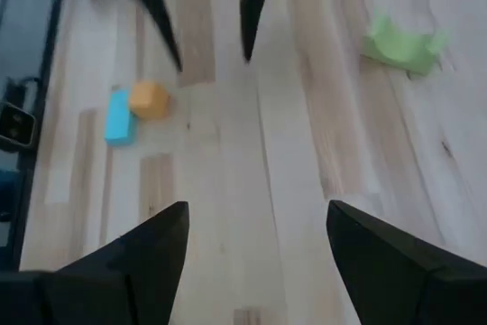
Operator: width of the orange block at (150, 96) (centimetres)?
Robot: 4.1 cm.
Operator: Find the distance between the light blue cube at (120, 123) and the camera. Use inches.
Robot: 12.3 in.
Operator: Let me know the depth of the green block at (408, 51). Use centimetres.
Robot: 25.6 cm.
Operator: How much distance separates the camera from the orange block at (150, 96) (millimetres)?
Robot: 296 mm.
